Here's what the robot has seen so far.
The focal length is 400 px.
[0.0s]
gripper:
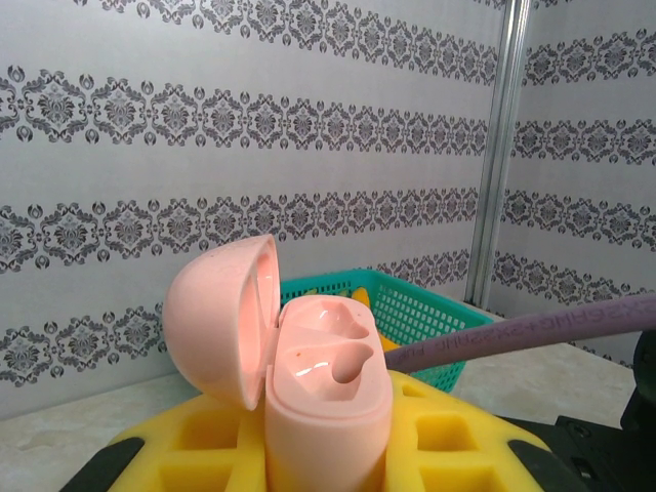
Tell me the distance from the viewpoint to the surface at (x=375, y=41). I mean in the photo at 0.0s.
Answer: 0.618 m
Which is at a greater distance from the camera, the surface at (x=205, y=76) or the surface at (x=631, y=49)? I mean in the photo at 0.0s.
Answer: the surface at (x=631, y=49)
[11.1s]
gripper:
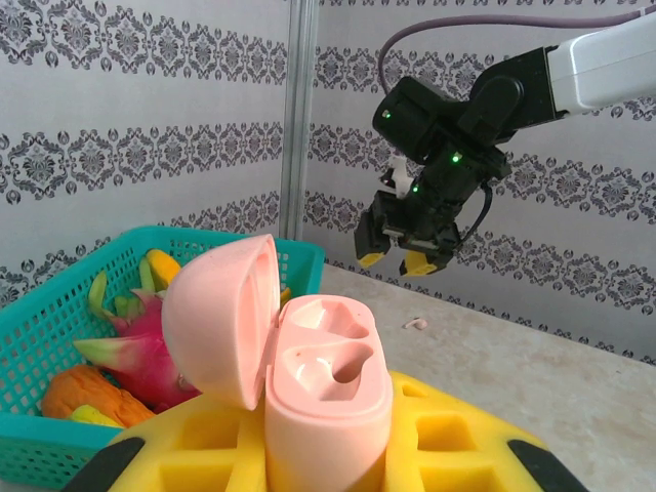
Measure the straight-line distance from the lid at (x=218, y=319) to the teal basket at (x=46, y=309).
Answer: 0.400 m
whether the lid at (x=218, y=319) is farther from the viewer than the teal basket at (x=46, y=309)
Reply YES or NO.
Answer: NO
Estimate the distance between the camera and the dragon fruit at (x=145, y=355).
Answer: 0.338 m
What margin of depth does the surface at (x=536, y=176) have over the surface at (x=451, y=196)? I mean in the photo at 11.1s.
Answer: 0.208 m
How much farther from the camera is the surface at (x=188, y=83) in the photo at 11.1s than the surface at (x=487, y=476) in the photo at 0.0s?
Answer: 0.504 m
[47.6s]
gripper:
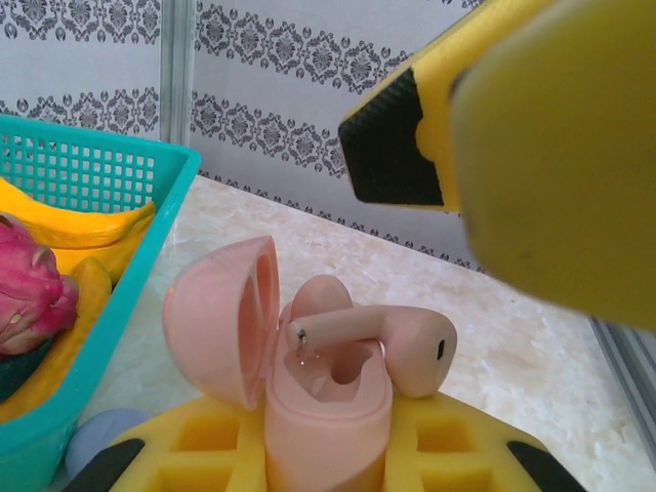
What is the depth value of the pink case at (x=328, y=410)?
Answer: 0.063 m
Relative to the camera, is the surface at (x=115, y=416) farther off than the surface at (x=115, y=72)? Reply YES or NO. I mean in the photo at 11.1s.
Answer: NO
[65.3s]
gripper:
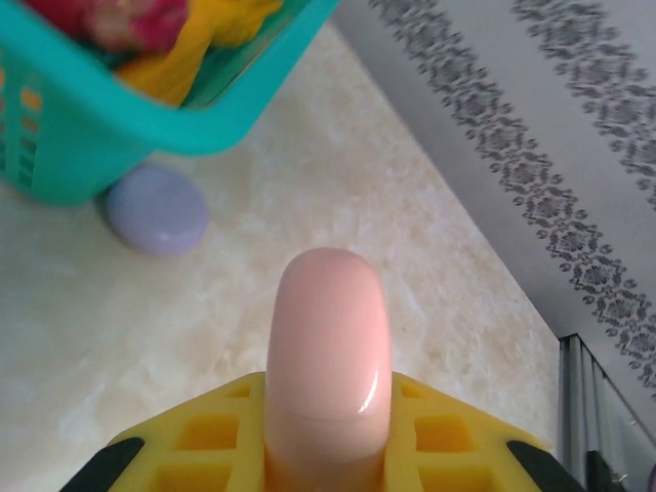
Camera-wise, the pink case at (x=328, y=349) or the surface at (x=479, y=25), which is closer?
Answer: the pink case at (x=328, y=349)
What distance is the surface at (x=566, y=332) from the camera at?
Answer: 0.616 m
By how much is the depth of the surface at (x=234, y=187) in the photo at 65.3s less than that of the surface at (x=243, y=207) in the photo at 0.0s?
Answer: 0.291 m
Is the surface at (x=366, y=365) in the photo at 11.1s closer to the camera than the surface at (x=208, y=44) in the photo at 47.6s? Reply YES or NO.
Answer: YES
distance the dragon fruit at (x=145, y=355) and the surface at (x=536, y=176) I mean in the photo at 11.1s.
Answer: 0.585 m
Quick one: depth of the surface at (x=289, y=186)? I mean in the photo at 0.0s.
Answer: 0.591 m
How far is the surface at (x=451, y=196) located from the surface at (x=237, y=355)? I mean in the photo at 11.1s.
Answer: 0.378 m
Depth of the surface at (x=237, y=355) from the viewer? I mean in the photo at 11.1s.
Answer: 0.061 m
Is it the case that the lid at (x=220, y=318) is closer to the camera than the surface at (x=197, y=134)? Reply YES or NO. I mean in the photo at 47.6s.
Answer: YES
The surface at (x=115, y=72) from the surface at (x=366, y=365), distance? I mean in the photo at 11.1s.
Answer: 0.520 m
